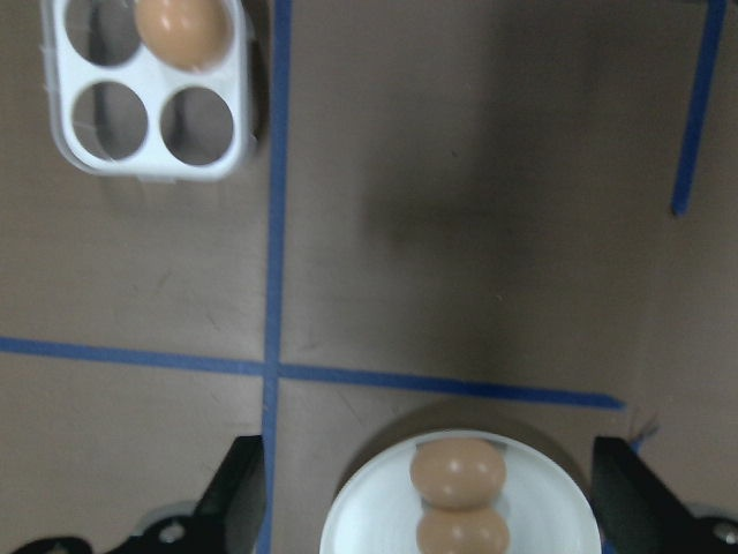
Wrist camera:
<question>From this vantage point, how far off is the spot at pixel column 475, row 40 (centimeters)? Round it.</question>
<answer>30 cm</answer>
<question>From this vantage point, how far off is the spot at pixel column 575, row 394 (centimeters)? Round it.</question>
<answer>34 cm</answer>
<question>From this vantage point, how far off is the spot at pixel column 58, row 314 (centimeters)? Round it.</question>
<answer>34 cm</answer>
<question>From this vantage point, how far off is the spot at pixel column 510, row 159 (centimeters)? Round it.</question>
<answer>31 cm</answer>
<question>From this vantage point, how far off is the spot at pixel column 687, row 233 (centimeters)? Round it.</question>
<answer>32 cm</answer>
